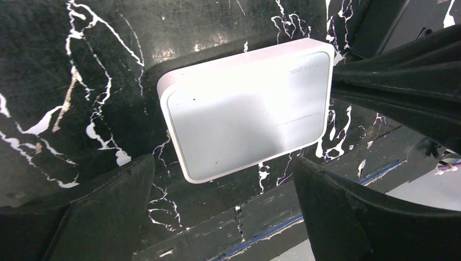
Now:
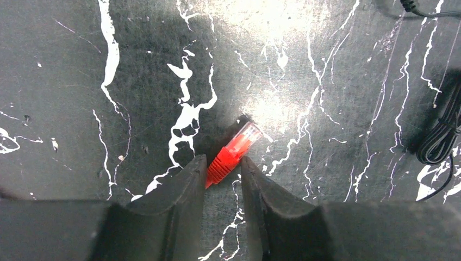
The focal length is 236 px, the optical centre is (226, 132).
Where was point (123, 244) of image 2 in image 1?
on the gripper
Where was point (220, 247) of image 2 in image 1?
[79, 82]
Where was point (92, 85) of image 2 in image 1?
out of view
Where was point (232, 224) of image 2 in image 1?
[74, 32]
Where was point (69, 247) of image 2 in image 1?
on the gripper
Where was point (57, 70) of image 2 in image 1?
out of view
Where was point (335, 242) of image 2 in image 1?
on the gripper
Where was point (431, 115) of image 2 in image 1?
out of view
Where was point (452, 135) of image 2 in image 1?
out of view
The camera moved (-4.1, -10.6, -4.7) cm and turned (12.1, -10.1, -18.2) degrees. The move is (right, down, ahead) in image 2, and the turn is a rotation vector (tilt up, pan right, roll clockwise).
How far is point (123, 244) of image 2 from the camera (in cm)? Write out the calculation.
In image 1: it moves with the camera, so can't triangulate
Depth ≈ 3.8 cm
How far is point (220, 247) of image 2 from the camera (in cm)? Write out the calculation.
In image 1: (79, 82)
Lens distortion: small
With the camera's turn undone = (79, 82) rotated by (-12.1, 10.1, 18.2) degrees = (147, 102)
Parallax in y = 102 - 247 = -145 px
Pixels from centre = 102 - 132 = -30 px
Depth = (focal length * move down - pixels from centre * move ahead) / parallax = (236 * (-10.6) - (-30) * (-4.7)) / (-145) = (-2501.6 - 141) / (-145) = -2642.6 / (-145) = 18.2 cm
